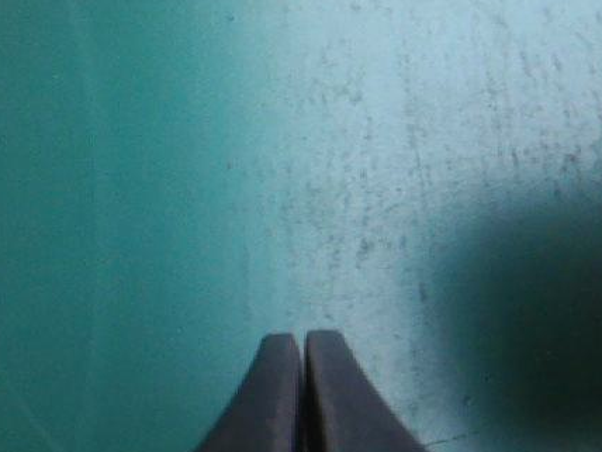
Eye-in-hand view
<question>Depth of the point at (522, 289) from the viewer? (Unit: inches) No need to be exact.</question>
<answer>Around 12 inches</answer>
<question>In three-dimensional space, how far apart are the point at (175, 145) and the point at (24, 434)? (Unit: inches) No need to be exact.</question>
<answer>Around 6 inches</answer>
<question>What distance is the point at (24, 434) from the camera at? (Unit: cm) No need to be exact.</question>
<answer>Around 30 centimeters</answer>
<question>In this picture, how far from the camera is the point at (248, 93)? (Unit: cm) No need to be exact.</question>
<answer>Around 34 centimeters</answer>
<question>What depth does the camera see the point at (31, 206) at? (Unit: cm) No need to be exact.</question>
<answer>Around 32 centimeters</answer>
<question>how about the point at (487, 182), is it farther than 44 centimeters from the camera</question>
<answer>No</answer>
